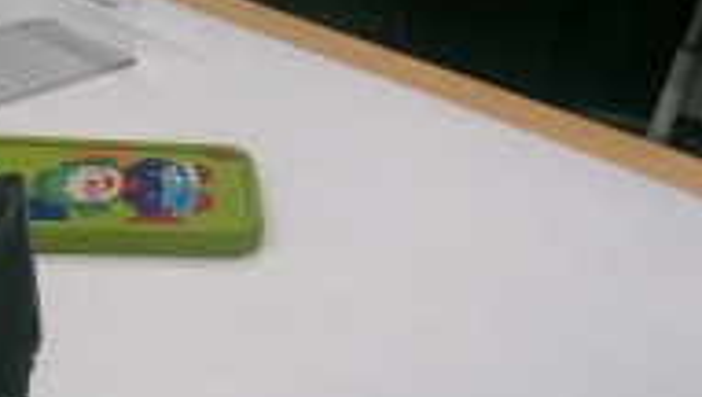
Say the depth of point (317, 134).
438 mm.
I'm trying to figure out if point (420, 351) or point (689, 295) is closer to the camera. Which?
Point (420, 351).
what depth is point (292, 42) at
610 mm.
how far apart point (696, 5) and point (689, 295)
1482 mm.
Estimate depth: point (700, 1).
1559 mm.
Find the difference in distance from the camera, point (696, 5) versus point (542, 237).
1277 mm.
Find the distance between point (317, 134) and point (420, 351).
172 mm.
